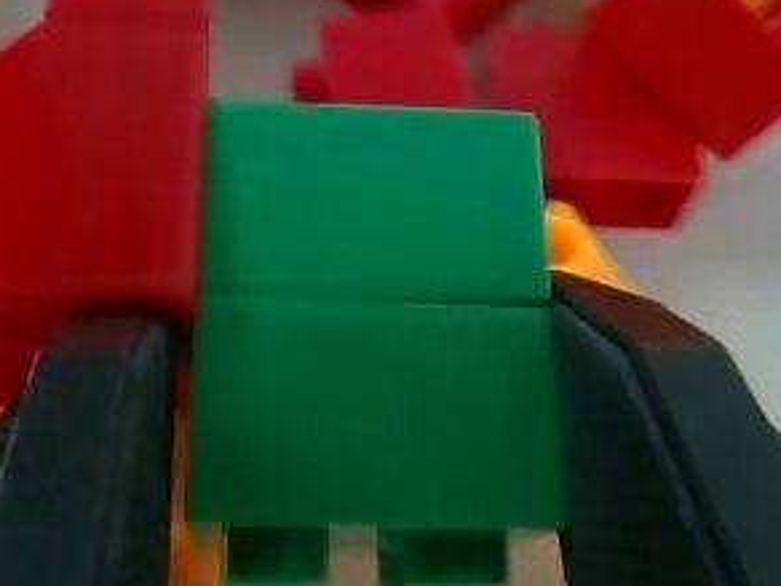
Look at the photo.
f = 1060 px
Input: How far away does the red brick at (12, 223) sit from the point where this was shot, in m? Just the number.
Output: 0.091
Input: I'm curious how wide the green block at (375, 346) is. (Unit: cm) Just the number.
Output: 3.1
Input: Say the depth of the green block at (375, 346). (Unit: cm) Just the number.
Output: 9.3
